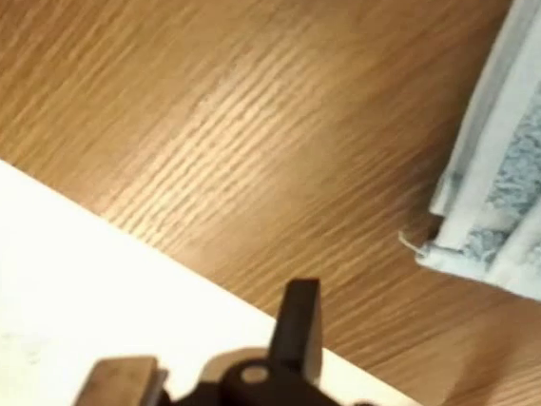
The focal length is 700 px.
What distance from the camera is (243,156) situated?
19.8 centimetres

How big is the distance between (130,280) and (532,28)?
4.482 ft

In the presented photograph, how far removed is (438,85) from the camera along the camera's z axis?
0.543 ft

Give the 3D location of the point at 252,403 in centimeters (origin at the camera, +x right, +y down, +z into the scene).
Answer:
(-0.3, 3.1, 10.7)

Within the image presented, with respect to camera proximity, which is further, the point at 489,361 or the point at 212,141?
the point at 489,361

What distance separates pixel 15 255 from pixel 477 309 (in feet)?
4.449

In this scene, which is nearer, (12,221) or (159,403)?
(159,403)

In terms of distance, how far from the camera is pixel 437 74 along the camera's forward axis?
16.4 centimetres

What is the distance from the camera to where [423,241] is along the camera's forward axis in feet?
0.670

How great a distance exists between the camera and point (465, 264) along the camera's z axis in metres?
0.196

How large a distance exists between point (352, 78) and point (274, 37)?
2.1cm

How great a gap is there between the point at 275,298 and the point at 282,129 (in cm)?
7.7

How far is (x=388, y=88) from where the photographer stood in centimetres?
17.0

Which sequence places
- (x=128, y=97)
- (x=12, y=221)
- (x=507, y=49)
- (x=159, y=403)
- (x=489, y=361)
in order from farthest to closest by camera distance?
1. (x=12, y=221)
2. (x=489, y=361)
3. (x=128, y=97)
4. (x=507, y=49)
5. (x=159, y=403)

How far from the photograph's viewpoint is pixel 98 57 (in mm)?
186

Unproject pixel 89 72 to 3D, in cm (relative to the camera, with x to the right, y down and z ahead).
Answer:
(-4.5, -3.3, 19.0)

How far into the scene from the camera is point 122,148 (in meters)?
0.207

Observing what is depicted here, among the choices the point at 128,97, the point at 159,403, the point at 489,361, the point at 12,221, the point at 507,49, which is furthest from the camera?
the point at 12,221

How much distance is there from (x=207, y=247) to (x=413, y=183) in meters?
0.074

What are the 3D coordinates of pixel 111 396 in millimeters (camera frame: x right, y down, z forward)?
(-24, 30, 111)

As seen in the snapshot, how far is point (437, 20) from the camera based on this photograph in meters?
0.154

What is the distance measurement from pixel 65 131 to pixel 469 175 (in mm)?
112

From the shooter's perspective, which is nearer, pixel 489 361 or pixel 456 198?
pixel 456 198
